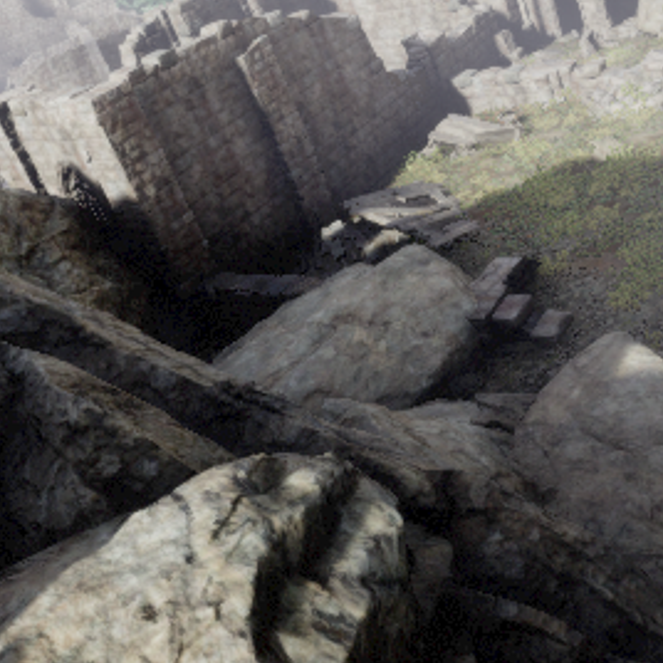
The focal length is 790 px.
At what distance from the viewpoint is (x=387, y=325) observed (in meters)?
17.5

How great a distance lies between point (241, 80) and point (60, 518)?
19.0 meters

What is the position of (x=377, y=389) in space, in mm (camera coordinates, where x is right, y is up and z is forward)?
(1003, -1083, 16796)

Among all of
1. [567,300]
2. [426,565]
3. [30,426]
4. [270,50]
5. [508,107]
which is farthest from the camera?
[508,107]

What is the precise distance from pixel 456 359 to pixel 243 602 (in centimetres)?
1175

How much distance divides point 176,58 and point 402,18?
17.5 m

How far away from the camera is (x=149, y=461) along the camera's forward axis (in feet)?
25.4

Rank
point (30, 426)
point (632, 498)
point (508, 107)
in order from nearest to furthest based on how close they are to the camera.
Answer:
point (30, 426) < point (632, 498) < point (508, 107)

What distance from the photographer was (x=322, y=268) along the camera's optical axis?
2404cm

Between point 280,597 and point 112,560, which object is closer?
point 280,597

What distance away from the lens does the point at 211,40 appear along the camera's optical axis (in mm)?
23323

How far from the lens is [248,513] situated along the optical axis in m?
6.44

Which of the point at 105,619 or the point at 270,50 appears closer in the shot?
the point at 105,619

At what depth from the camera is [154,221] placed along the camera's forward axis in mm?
22632

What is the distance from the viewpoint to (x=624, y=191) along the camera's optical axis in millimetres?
20422

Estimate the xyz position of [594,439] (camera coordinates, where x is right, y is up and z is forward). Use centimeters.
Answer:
(384, -154, 1162)

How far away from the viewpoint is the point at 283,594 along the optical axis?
5.93 m

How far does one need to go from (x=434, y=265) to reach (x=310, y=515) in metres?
12.6

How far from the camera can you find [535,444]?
12263 millimetres

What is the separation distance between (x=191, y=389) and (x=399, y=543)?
175 inches

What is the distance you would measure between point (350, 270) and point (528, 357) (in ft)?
20.5

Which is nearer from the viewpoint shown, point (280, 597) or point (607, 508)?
point (280, 597)

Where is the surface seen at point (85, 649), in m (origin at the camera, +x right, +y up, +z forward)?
(-1.47, -1.91, 5.99)
